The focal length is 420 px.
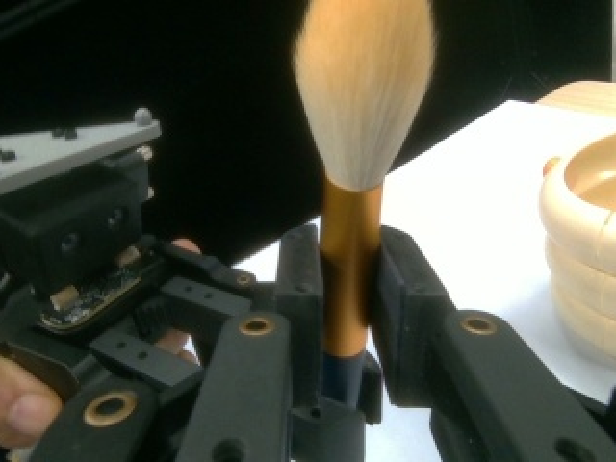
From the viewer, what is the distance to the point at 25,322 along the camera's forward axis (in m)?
0.14

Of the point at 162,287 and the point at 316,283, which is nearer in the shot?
the point at 316,283

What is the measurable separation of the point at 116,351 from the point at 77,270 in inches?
1.62

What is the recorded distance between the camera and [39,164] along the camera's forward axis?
5.20 inches

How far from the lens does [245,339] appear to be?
2.64 inches

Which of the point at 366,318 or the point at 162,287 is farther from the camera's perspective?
the point at 162,287

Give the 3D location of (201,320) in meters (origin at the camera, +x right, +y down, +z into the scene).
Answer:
(-0.041, 0.034, 0.159)

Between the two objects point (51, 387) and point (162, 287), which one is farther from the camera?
point (162, 287)

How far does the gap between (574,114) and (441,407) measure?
47.7 cm

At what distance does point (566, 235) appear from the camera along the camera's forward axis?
0.20 m

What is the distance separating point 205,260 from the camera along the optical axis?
17.4cm

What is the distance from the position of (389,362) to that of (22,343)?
0.12 meters

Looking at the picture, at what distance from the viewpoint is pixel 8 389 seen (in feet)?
0.43

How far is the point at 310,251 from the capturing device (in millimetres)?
92

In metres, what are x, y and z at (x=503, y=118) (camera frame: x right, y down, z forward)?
(0.224, -0.129, 0.481)

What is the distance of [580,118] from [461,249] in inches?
8.72

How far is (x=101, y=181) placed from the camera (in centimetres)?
15.8

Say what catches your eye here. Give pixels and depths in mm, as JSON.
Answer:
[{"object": "makeup brush", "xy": [362, 87], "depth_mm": 77}]
